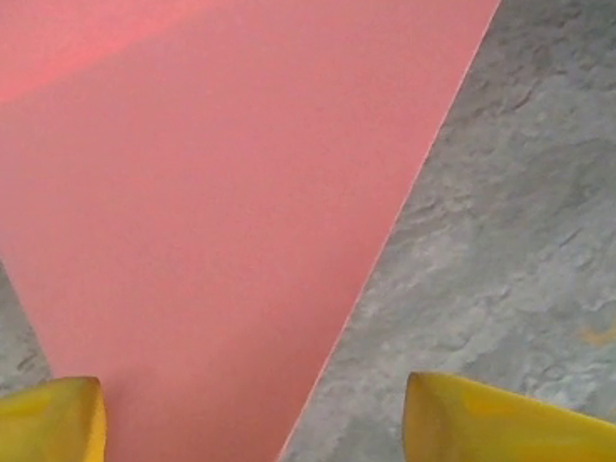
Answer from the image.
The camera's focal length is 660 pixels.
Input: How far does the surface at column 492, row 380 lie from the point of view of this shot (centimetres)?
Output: 14.9 centimeters
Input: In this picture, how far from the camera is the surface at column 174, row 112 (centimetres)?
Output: 11.0 centimeters
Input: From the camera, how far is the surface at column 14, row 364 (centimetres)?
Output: 11.4 centimeters
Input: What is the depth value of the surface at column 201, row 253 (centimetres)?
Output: 11.3 centimeters
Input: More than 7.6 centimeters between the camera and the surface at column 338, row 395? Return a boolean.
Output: True
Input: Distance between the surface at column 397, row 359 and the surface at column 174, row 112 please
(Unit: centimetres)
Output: 6.9 centimeters
